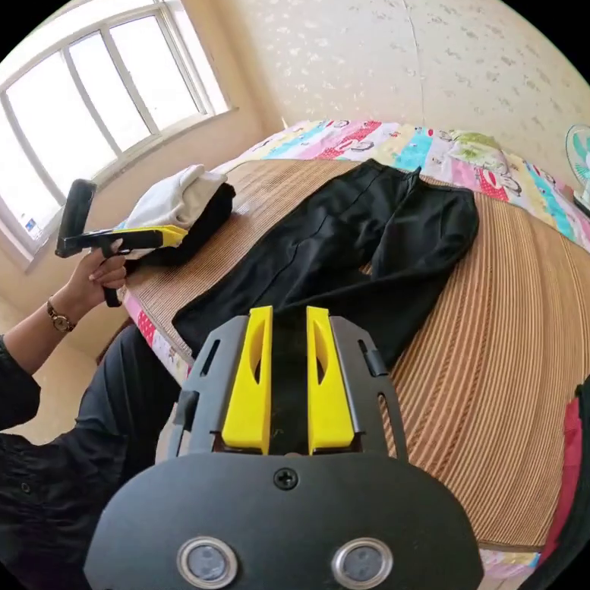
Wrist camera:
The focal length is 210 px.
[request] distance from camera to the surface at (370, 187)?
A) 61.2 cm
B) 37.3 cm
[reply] A
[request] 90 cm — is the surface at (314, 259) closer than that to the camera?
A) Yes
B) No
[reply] A
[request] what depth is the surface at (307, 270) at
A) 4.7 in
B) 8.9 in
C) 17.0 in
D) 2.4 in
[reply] C
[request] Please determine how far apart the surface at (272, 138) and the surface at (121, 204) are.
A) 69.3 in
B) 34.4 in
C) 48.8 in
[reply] C
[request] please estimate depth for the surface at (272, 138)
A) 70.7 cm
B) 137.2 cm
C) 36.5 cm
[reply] B
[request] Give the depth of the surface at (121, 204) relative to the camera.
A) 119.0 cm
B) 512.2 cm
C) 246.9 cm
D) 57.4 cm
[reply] A
